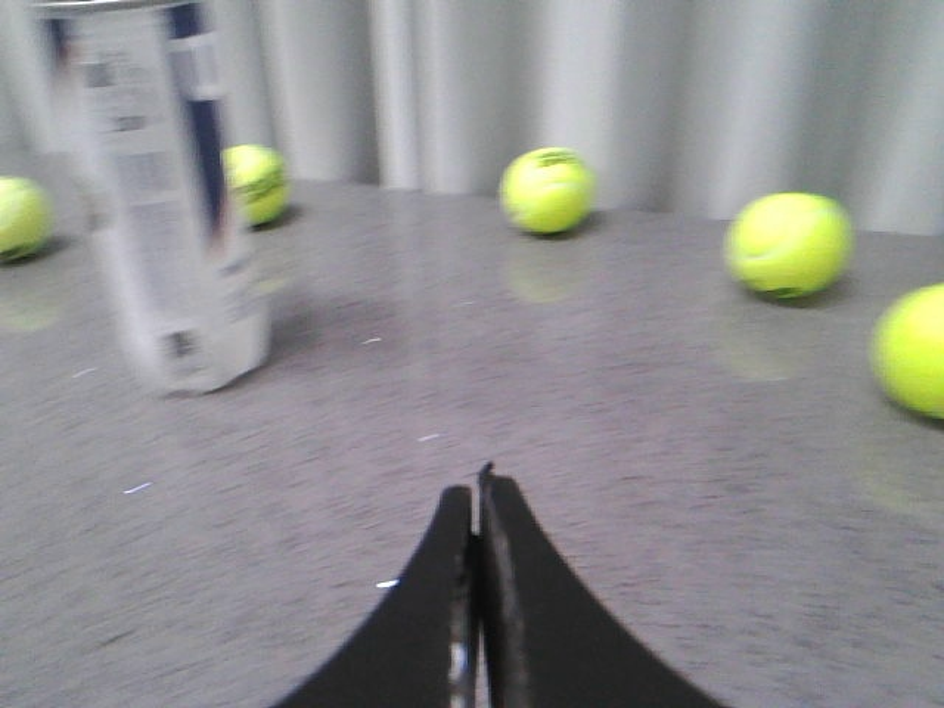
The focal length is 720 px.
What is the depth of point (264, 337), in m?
0.477
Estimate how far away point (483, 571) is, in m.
0.092
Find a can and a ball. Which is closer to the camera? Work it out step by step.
Can: pixel (136, 65), depth ≈ 32.3 cm
Ball: pixel (788, 247), depth ≈ 45.1 cm
Comparison: 32.3 < 45.1
Closer to the camera: can
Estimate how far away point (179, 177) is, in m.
0.357
